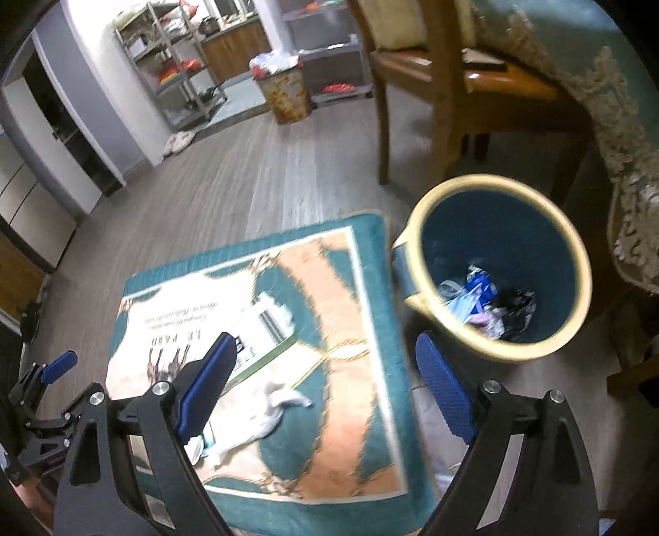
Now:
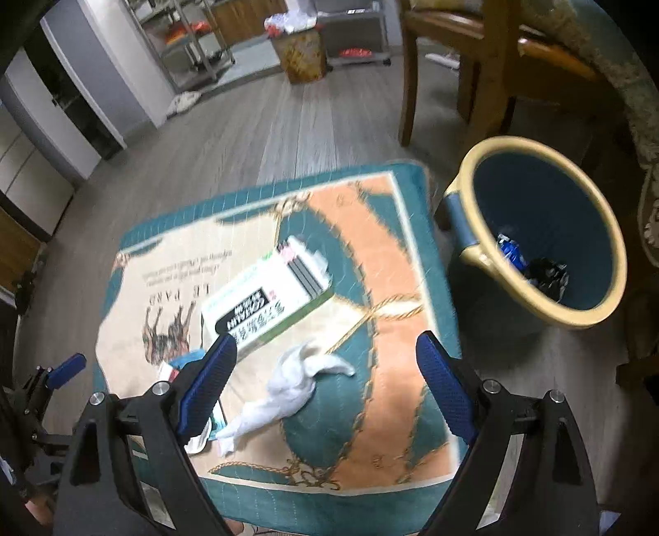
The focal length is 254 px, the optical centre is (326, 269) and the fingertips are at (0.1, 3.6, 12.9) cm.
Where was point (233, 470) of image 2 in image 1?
[221, 482]
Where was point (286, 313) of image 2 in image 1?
[258, 356]
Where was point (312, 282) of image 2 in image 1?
[278, 331]
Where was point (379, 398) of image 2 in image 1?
[333, 425]
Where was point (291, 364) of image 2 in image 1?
[262, 395]
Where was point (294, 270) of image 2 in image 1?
[264, 321]
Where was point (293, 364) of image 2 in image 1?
[264, 396]
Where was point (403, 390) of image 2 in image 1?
[353, 419]
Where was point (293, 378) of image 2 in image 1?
[264, 406]
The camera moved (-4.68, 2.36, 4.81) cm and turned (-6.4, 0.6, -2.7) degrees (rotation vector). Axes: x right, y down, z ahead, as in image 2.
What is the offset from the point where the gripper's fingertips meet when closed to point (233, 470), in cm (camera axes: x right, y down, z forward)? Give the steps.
In image 1: (221, 482)
Lens distortion: too large to triangulate
Depth by eye: about 17.7 cm
Right of the camera: about -9.1 cm
Down from the camera: about 19.6 cm
From the fingertips = (right, down, depth) - fingertips = (-9.1, 19.6, 17.7) - (0.1, 3.6, 12.9) = (-9.2, 16.0, 4.8) cm
Is that point where the fingertips would close? no
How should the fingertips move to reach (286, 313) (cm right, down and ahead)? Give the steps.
In image 1: (258, 356)
Lens distortion: too large to triangulate
Depth by eye: about 22.2 cm
Right of the camera = (x - centre x) * depth / focal length = (286 - 326) * 22.2 / 254 = -3.5 cm
Down from the camera = (y - centre y) * depth / focal length = (313 - 269) * 22.2 / 254 = 3.8 cm
From the fingertips = (right, down, depth) - fingertips = (-3.5, 3.8, 22.2) - (0.1, 3.6, 12.9) = (-3.6, 0.2, 9.3) cm
Is that point where the fingertips would close? no
